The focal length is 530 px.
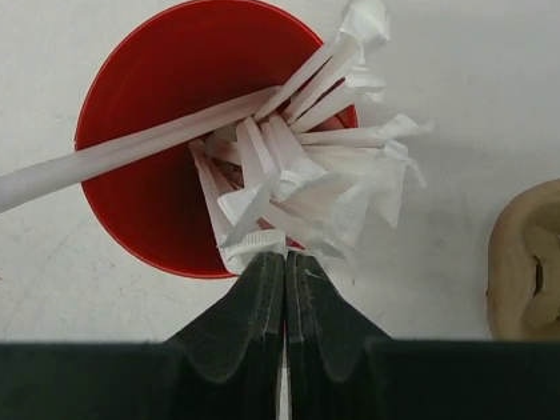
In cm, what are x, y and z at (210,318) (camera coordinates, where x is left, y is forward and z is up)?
(1.3, 9.7, -2.0)

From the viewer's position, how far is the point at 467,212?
0.320m

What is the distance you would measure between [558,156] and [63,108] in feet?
1.076

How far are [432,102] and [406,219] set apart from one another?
2.98 inches

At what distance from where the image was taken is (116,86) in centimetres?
20.8

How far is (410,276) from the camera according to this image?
32.4 cm

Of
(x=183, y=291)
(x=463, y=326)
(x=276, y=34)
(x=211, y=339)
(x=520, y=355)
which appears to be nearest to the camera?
(x=520, y=355)

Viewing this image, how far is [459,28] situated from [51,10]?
28.5cm

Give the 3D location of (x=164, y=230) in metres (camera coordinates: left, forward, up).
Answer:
(0.049, 0.224, -0.008)

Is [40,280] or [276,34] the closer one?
[276,34]

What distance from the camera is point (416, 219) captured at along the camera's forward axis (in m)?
0.324

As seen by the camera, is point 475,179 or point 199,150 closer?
point 199,150

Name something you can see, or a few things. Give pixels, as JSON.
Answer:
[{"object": "red cup", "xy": [131, 128]}]

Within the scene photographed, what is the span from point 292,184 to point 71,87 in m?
0.268

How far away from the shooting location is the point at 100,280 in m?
0.358

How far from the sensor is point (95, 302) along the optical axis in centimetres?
35.8

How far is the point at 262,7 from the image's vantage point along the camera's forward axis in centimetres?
18.9

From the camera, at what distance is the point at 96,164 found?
17.8 cm
